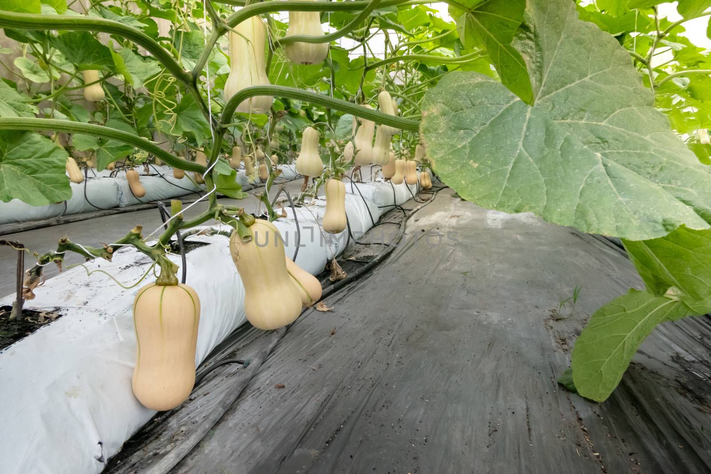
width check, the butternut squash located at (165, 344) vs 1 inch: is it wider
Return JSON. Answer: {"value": true}
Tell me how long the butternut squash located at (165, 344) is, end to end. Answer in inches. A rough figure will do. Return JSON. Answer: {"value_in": 7}
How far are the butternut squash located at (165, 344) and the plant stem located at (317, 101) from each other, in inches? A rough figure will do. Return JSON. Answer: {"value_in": 17}
